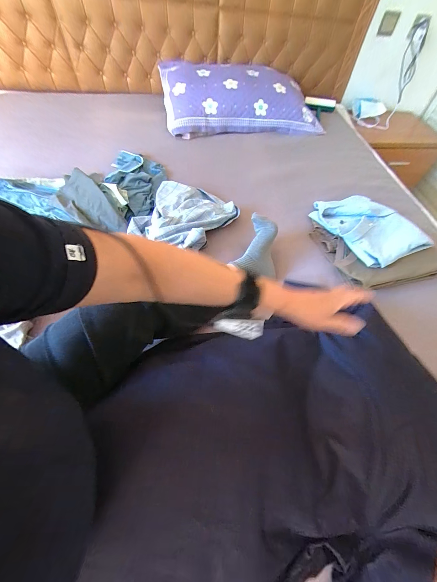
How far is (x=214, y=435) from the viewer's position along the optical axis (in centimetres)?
41.5

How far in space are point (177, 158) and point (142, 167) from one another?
25.7cm

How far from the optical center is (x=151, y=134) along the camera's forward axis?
1214 mm

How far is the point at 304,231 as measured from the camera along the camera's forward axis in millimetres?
861

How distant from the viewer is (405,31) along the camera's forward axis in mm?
1253

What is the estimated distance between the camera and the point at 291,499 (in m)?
0.348

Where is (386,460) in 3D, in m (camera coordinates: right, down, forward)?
(0.283, 0.288, 0.364)

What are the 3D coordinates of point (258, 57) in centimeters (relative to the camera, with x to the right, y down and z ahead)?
(22.9, -125.4, 141.7)

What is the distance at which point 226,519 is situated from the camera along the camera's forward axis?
324 mm

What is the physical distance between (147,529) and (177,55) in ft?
5.704

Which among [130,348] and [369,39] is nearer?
[130,348]

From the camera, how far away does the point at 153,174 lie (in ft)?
3.350

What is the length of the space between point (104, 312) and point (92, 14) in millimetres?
1365

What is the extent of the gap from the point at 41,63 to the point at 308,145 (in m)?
1.273

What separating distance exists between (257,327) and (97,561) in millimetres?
363

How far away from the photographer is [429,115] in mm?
1553

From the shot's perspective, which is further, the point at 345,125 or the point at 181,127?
the point at 345,125

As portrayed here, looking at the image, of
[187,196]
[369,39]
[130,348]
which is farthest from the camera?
[369,39]

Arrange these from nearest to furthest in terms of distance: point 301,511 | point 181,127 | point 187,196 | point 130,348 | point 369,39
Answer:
point 301,511, point 130,348, point 187,196, point 181,127, point 369,39

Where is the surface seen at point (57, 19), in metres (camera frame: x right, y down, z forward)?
(-0.653, -1.105, 1.153)

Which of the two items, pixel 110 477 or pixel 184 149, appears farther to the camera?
pixel 184 149

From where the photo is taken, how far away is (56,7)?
3.670ft

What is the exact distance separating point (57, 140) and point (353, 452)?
1.565 meters
